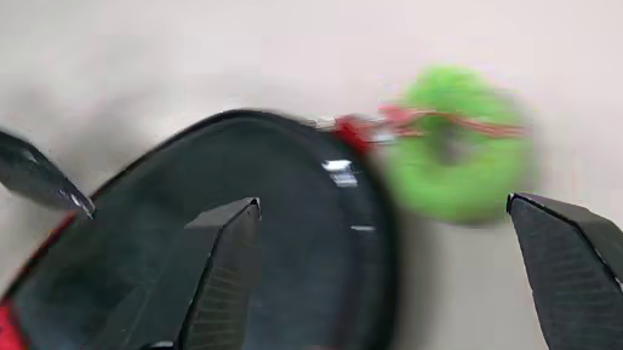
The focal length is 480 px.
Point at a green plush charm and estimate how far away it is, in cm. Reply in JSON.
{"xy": [467, 189], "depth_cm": 17.9}
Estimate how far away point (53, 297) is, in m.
0.236
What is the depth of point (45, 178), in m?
0.179
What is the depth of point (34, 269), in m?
0.250
